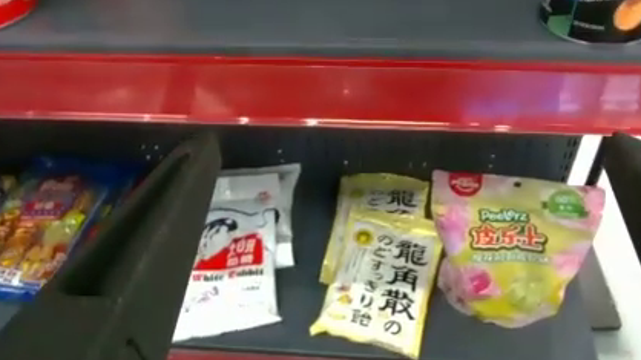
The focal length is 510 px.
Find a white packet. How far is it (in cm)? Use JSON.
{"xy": [233, 267], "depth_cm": 64.8}
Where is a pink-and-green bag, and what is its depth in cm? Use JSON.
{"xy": [514, 252], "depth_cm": 55.9}
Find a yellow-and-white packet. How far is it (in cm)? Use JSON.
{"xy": [385, 281], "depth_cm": 64.5}
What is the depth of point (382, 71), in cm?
28.0
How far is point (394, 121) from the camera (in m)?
0.290
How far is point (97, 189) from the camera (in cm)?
75.6
